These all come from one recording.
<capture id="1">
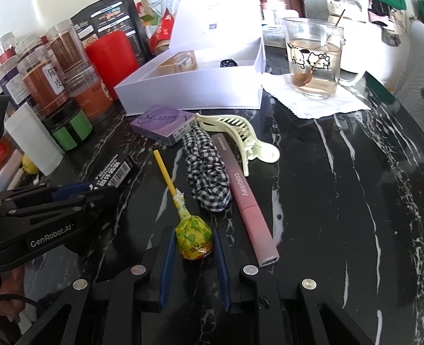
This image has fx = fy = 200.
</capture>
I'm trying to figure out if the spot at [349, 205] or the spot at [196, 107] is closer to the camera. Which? the spot at [349, 205]
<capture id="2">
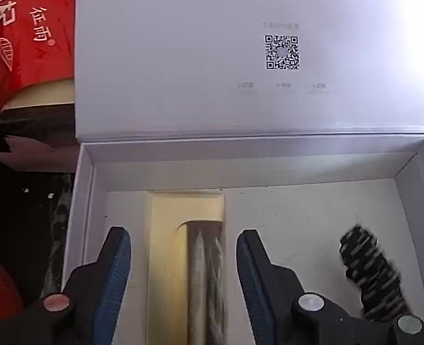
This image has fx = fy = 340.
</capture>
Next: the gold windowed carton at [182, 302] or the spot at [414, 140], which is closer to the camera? the gold windowed carton at [182, 302]
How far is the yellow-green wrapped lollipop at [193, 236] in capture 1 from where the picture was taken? ~11.1cm
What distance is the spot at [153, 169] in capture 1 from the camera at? ~19.9cm
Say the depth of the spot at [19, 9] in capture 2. ~15.8cm
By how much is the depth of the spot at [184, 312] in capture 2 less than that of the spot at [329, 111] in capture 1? 6.3cm
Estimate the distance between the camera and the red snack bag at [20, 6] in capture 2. ~15.8cm
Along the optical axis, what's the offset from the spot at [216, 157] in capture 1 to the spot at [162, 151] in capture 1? ~6.3cm
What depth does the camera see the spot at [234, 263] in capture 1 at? ~8.2cm
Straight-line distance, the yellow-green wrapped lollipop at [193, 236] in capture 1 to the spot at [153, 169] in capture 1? ~11.0cm
